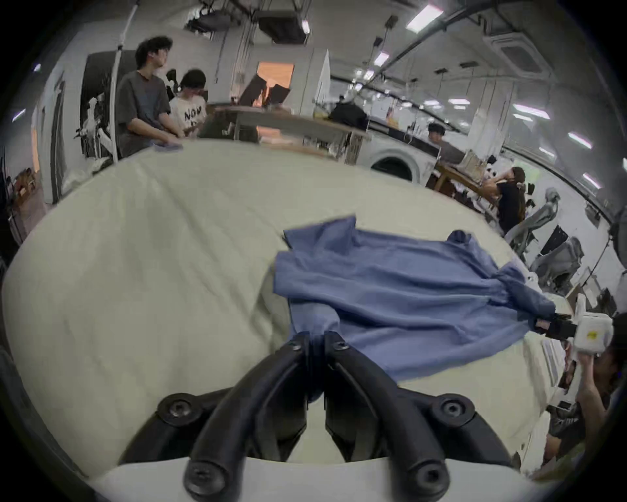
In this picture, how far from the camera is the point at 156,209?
I'd estimate 28.6 cm.
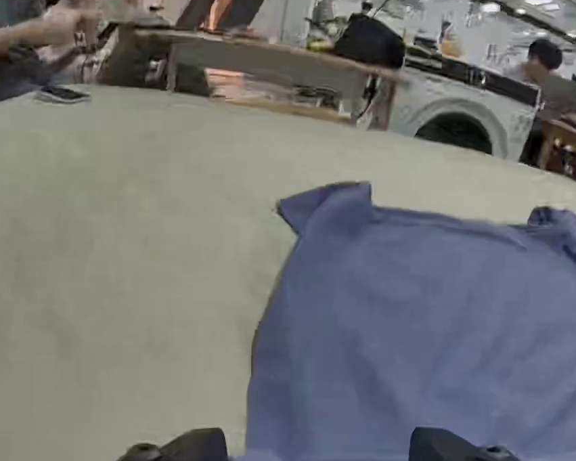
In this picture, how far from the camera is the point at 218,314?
I'd estimate 27.8 cm.
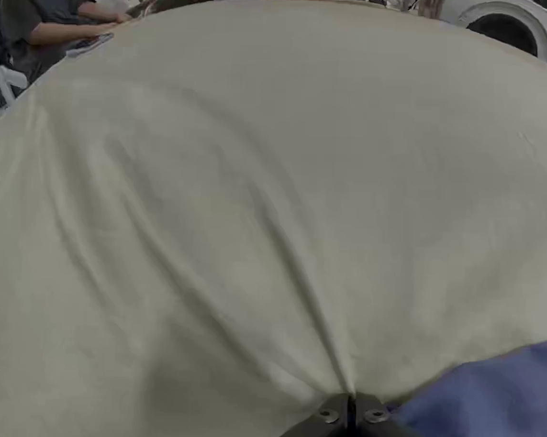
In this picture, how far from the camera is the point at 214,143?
I'd estimate 17.9 cm.
